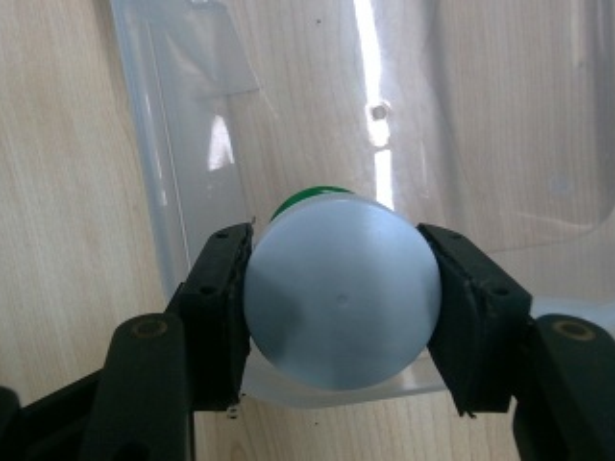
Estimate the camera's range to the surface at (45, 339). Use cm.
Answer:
The depth is 20.5 cm.
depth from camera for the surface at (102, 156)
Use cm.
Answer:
19.3 cm or so.
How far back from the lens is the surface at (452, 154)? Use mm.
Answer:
It's 194 mm away.
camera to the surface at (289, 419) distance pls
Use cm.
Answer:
About 21.0 cm from the camera.
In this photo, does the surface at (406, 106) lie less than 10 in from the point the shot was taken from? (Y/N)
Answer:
Y
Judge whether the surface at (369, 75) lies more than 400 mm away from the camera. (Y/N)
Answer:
N
